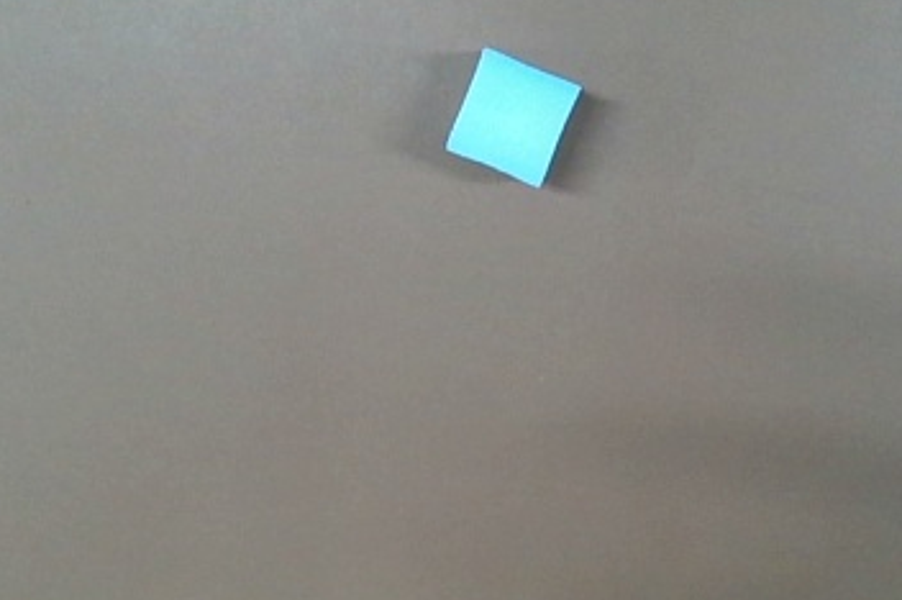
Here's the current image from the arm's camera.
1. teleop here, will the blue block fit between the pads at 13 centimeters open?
yep
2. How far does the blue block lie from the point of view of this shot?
The blue block lies at roughly 56.2 centimeters from the camera.
